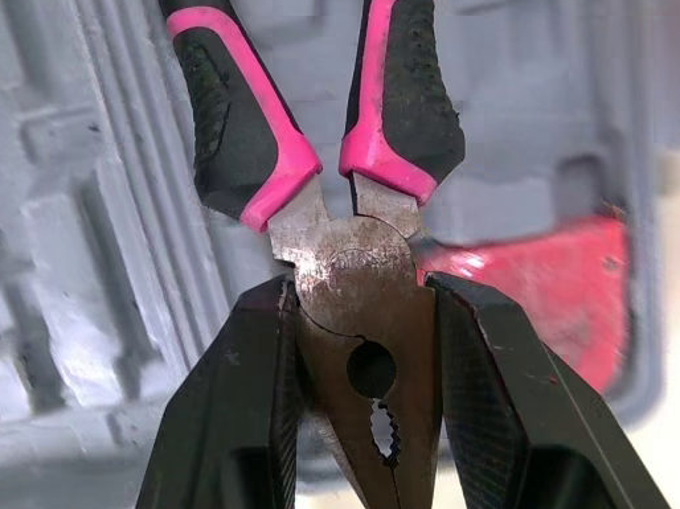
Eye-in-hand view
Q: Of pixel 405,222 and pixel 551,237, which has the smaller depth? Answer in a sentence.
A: When pixel 405,222 and pixel 551,237 are compared by distance to the camera, the closer is pixel 405,222.
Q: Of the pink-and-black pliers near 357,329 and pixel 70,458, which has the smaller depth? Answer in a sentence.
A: When the pink-and-black pliers near 357,329 and pixel 70,458 are compared by distance to the camera, the closer is the pink-and-black pliers near 357,329.
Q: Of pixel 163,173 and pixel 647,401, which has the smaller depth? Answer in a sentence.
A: When pixel 163,173 and pixel 647,401 are compared by distance to the camera, the closer is pixel 163,173.
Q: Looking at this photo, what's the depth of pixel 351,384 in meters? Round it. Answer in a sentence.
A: Pixel 351,384 is at a depth of 0.09 m.
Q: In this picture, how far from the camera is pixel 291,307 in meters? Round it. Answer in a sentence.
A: The z-distance from the camera to pixel 291,307 is 0.09 m.
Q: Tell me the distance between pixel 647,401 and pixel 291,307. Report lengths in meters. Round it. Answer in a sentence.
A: From pixel 647,401 to pixel 291,307 it is 0.12 m.
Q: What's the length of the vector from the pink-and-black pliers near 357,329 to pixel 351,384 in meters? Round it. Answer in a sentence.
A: The pink-and-black pliers near 357,329 and pixel 351,384 are 0.01 m apart.
